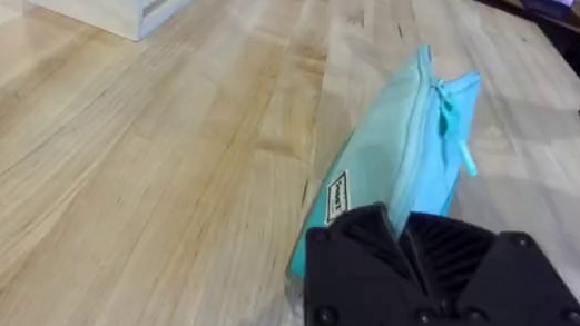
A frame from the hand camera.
Measured from the camera, point (453, 59) sits behind point (68, 15) by 20.6 centimetres.
In camera coordinates, point (512, 38) has a depth of 75.0 centimetres.
The estimated depth of point (21, 270) from the camera is 20.9 centimetres.
Going straight from point (419, 40) to point (512, 38) covers 26.6 centimetres.
The distance of point (453, 59) from point (262, 95) is about 35.0 centimetres.
